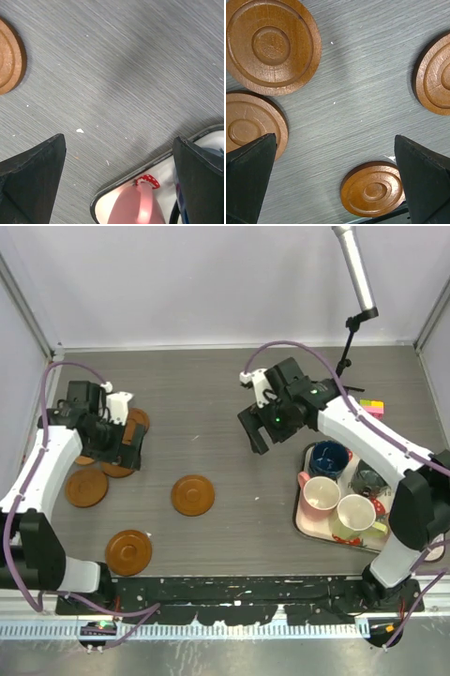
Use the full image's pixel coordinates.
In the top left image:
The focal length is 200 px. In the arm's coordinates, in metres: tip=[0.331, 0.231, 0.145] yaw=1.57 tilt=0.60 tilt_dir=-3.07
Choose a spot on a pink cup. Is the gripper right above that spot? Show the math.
Pink cup: pixel (132, 208)
Spot straight below the gripper: (125, 100)
Gap right in the image ≈ 0.012 m
Gap up in the image ≈ -0.119 m
Image right, in the arm's axes = (cos(yaw), sin(yaw)) = (cos(1.57), sin(1.57)) = (0.001, 1.000)
Image up, in the arm's axes = (-sin(yaw), cos(yaw)) = (-1.000, 0.001)
Move = gap right × image right + gap up × image up = 0.012 × (0.001, 1.000) + (-0.119) × (-1.000, 0.001) = (0.119, 0.012) m
New position = tip + move = (0.331, 0.231) + (0.119, 0.012) = (0.450, 0.243) m
Distance to move = √(0.119² + 0.012²) = 0.120 m
Lined up (within 0.02 m)? 0.120 ≥ 0.02, so no
